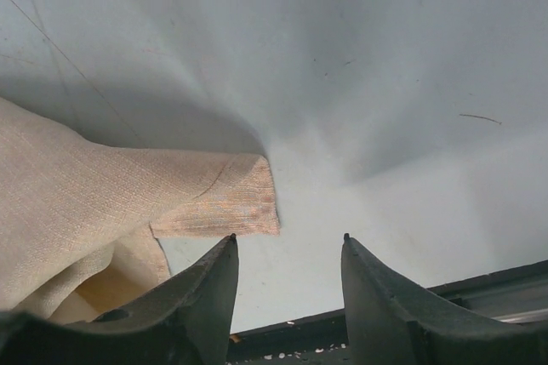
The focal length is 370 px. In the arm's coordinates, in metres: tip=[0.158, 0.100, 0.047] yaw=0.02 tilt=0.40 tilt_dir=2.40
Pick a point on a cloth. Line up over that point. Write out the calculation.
Cloth: at (55, 206)
Spot straight below the gripper: (313, 193)
Gap right in the image ≈ -0.106 m
Gap up in the image ≈ 0.005 m (measured in the arm's xy plane; from this camera angle, the point appears below the landing spot)
Image right, in the arm's axes = (cos(yaw), sin(yaw)) = (cos(0.02), sin(0.02)) = (1.000, 0.020)
Image up, in the arm's axes = (-sin(yaw), cos(yaw)) = (-0.020, 1.000)
Move = gap right * image right + gap up * image up = -0.106 * (1.000, 0.020) + 0.005 * (-0.020, 1.000) = (-0.106, 0.003) m
Goal = tip + move = (0.158, 0.100) + (-0.106, 0.003) = (0.052, 0.103) m
Length of the move = sqrt((-0.106)^2 + 0.003^2) = 0.106 m
Already lined up (within 0.02 m)? 0.106 >= 0.02, so no
